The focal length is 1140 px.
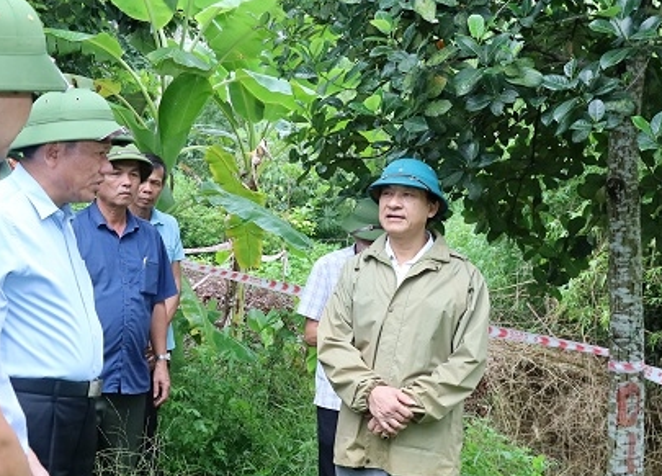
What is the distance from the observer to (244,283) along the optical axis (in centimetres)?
729

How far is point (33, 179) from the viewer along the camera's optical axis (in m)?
3.30

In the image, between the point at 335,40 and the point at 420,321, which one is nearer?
the point at 420,321

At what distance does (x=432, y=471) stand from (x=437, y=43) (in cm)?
159

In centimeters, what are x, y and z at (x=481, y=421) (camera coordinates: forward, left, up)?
(805, -104, -127)

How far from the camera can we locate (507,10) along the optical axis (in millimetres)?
4285

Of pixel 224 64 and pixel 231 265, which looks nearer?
pixel 224 64

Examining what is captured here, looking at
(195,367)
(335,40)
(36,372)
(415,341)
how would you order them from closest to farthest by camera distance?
(36,372)
(415,341)
(335,40)
(195,367)

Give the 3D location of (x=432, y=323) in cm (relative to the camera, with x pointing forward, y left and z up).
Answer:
(408, -36, -30)

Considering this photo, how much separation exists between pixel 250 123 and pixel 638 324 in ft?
10.5

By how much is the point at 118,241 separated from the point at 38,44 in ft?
9.40

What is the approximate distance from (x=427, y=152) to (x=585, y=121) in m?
0.78

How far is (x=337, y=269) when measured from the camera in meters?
5.26

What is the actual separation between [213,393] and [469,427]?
2214 mm

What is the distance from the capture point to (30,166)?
3319mm

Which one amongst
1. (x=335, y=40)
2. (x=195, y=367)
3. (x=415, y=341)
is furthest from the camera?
(x=195, y=367)

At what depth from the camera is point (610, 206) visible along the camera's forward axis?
15.2ft

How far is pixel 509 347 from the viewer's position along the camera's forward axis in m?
8.40

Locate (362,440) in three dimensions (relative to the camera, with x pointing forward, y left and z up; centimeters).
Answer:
(412, -11, -72)

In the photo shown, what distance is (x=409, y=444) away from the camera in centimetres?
403

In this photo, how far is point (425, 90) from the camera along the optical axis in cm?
421

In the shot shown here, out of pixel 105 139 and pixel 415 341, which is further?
pixel 415 341

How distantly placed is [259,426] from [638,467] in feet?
6.76
